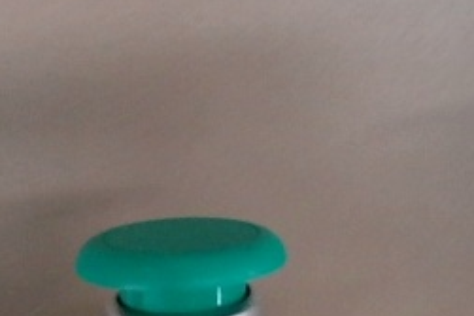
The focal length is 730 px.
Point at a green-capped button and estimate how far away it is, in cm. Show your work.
Position in the image: (178, 269)
Opposite edges: (78, 270), (274, 270)
Apparent size = 274 − 78 = 196 px
Actual size ≈ 3.5 cm
Depth = focal length × actual size / apparent size = 730 × 3.5 / 196 = 13.0 cm
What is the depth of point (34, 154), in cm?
25.3
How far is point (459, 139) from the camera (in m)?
0.250
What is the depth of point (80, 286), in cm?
26.3
